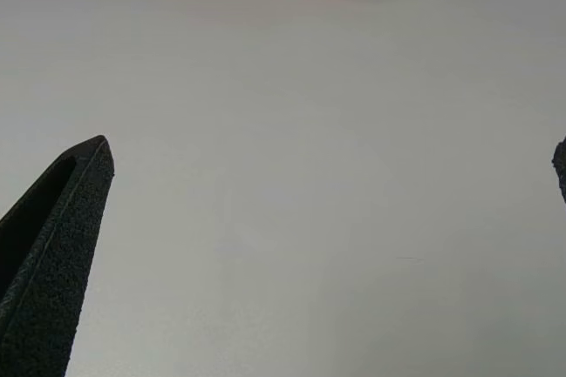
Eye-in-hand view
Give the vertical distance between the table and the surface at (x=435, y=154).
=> ~0.0 cm.
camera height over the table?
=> ~22.1 cm.
